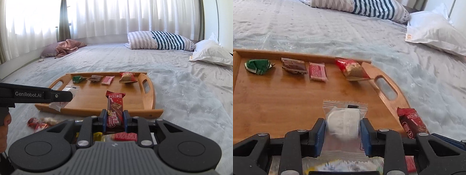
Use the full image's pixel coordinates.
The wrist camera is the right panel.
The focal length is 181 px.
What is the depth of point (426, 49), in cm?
96.4
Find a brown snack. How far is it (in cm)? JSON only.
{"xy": [294, 67], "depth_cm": 35.5}
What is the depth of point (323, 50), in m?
0.509
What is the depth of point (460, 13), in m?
1.224
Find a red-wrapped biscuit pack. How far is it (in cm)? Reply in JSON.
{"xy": [352, 69], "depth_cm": 38.7}
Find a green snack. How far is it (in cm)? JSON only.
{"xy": [258, 66], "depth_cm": 32.1}
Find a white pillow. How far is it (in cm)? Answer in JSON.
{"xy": [439, 32], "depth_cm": 94.6}
